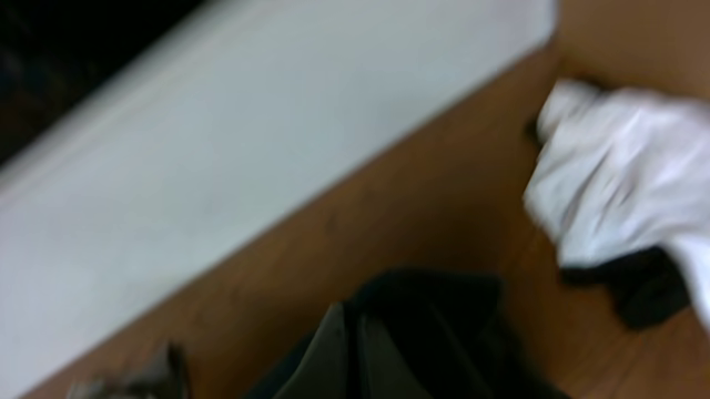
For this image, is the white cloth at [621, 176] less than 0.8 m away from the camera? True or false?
true
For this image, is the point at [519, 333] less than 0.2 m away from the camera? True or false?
false
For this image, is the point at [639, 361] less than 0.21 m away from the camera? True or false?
false
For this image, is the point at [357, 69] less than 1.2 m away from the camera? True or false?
true
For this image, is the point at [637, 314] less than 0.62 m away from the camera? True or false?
true
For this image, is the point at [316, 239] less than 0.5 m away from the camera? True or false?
false
